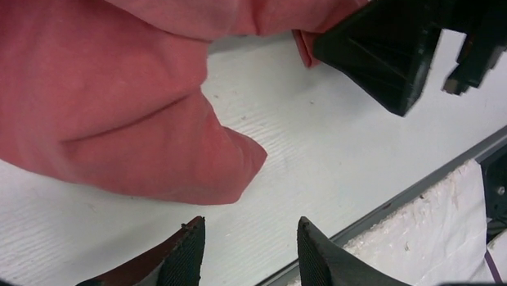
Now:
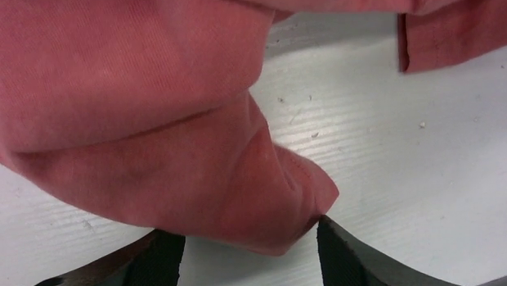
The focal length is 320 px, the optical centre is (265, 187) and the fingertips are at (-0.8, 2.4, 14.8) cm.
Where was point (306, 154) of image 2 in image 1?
[240, 131]
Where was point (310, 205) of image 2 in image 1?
[250, 162]
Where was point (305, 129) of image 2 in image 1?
[236, 114]
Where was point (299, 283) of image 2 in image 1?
[253, 227]
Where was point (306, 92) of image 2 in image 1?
[231, 89]
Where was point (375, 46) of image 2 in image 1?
[270, 52]
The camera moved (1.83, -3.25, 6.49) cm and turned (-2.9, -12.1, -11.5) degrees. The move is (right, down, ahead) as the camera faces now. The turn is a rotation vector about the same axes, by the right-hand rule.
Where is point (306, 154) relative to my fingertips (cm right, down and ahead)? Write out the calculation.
Match in image 1: (240, 131)
Lens distortion: small
With the camera's turn undone = (240, 131) rotated by (2.9, 12.1, 11.5) degrees = (321, 116)
Disparity in y = 116 - 154 = -38 px
Pixels from centre = 116 - 187 = -71 px
Depth = (focal length * move down - pixels from centre * move ahead) / disparity = (320 * (-3.25) - (-71) * 6.49) / (-38) = (-1040 - (-460.79)) / (-38) = -579.21 / (-38) = 15.2 cm
Right of the camera = (x - centre x) * depth / focal length = (306 - 265) * 15.2 / 320 = 1.9 cm
Down from the camera = (y - centre y) * depth / focal length = (154 - 187) * 15.2 / 320 = -1.6 cm
Offset = (right, down, depth) - fingertips = (1.9, -1.6, 15.2) - (-0.8, 2.4, 14.8) = (2.7, -4.0, 0.4) cm
If I closed now, would that point be between the fingertips? no
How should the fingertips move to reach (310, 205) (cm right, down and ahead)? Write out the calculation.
Match in image 1: (250, 162)
Lens distortion: small
With the camera's turn undone = (250, 162) rotated by (2.9, 12.1, 11.5) degrees = (325, 150)
Disparity in y = 150 - 205 = -55 px
Pixels from centre = 150 - 187 = -37 px
Depth = (focal length * move down - pixels from centre * move ahead) / disparity = (320 * (-3.25) - (-37) * 6.49) / (-55) = (-1040 - (-240.13)) / (-55) = -799.87 / (-55) = 14.5 cm
Right of the camera = (x - centre x) * depth / focal length = (310 - 265) * 14.5 / 320 = 2.0 cm
Down from the camera = (y - centre y) * depth / focal length = (205 - 187) * 14.5 / 320 = 0.8 cm
Offset = (right, down, depth) - fingertips = (2.0, 0.8, 14.5) - (-0.8, 2.4, 14.8) = (2.8, -1.6, -0.3) cm
If I closed now, would that point be between the fingertips? maybe
